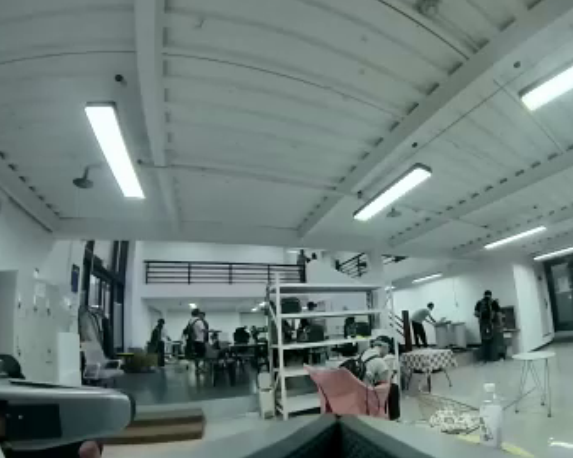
[request] For my depth test, please say which of the spot at (506, 111) and the spot at (273, 216) is the farther object. Reply in plain English.
[reply] The spot at (273, 216) is further.
[request] Is it the case that the spot at (451, 156) lies farther from the camera than the spot at (243, 226)?
[reply] no
[request] depth from camera for the spot at (287, 126)
No need to be exact. Reply in plain English.
[reply] Its depth is about 2.3 m.
[request] Camera-to-spot at (473, 143) range? No need to be exact. Reply in plain English.
[reply] About 2.3 m from the camera.
[request] Judging from the image, how far is the spot at (506, 111) from the spot at (273, 216)? No need to be exact. Reply in plain English.
[reply] About 3.2 m.
[request] Depth reading at the spot at (395, 402)? No need to be exact. Reply in plain English.
[reply] It's about 2.1 m away.
[request] Find the real distance, not the image one, between the spot at (243, 226) and the spot at (451, 156). No need to be exact. Reply in plain English.
[reply] Around 3.2 m.
